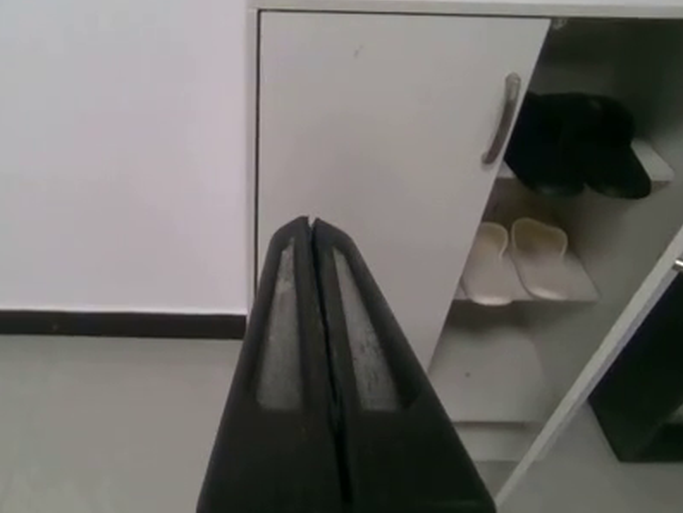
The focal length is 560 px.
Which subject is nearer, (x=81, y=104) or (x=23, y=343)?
(x=81, y=104)

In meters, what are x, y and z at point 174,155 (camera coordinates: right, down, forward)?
(-0.275, -0.164, 0.900)

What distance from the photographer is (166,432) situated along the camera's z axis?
103.7 centimetres

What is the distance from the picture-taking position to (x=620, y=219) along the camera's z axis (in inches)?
33.86

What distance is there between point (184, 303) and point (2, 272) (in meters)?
0.36

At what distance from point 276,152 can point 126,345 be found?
76.3cm

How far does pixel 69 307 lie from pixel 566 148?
942 mm

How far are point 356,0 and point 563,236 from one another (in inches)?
23.51

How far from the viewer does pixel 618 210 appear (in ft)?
2.84

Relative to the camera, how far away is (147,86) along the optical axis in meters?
0.82

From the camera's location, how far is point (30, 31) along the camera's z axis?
0.74m

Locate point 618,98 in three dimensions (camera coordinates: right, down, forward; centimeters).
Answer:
(38.9, -22.4, 87.0)

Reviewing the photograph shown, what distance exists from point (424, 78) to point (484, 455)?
793 millimetres

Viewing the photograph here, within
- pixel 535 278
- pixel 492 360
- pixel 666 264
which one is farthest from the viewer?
pixel 492 360

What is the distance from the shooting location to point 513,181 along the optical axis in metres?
1.00

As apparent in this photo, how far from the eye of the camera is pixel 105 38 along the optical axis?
0.77m

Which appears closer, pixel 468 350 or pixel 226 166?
pixel 226 166

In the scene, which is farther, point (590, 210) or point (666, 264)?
point (590, 210)

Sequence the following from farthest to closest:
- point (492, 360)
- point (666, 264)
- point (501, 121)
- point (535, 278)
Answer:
point (492, 360) → point (535, 278) → point (666, 264) → point (501, 121)

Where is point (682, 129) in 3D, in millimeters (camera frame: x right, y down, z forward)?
(406, -153, 747)

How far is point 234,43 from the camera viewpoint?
0.79 meters

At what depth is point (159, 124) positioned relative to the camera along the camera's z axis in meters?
0.86

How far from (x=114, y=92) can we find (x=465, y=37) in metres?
0.54
